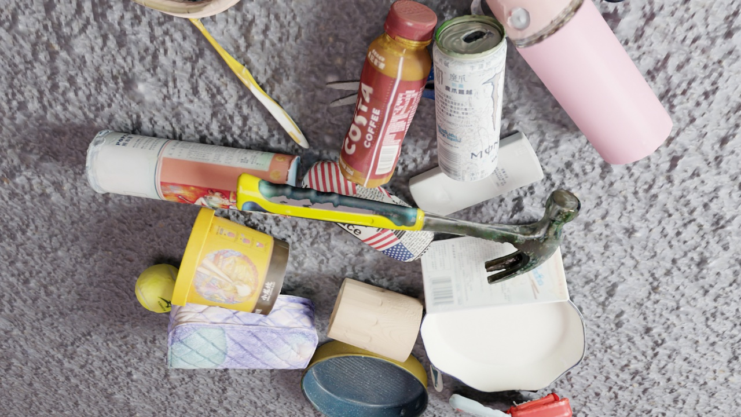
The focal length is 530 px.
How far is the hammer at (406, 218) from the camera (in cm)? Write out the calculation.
Edges: (236, 202), (573, 218)
True size parallel to the image plane ≈ 33.7 cm
Size in pixels = √((573 − 236)² + (218 − 202)²) = 337 px
Depth = focal length × true size / size in pixels = 530 × 33.7 / 337 = 53.0 cm
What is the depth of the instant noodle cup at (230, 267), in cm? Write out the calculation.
Edges: (183, 253), (282, 285)
True size parallel to the image plane ≈ 12.5 cm
Size in pixels = √((282 − 183)² + (285 − 253)²) = 104 px
Depth = focal length × true size / size in pixels = 530 × 12.5 / 104 = 63.7 cm
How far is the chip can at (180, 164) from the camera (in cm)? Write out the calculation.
Edges: (86, 156), (295, 184)
True size parallel to the image plane ≈ 22.9 cm
Size in pixels = √((295 − 86)² + (184 − 156)²) = 211 px
Depth = focal length × true size / size in pixels = 530 × 22.9 / 211 = 57.5 cm
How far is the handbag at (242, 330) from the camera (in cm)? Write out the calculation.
Edges: (168, 331), (316, 331)
True size parallel to the image plane ≈ 20.0 cm
Size in pixels = 316 − 168 = 148 px
Depth = focal length × true size / size in pixels = 530 × 20.0 / 148 = 71.6 cm
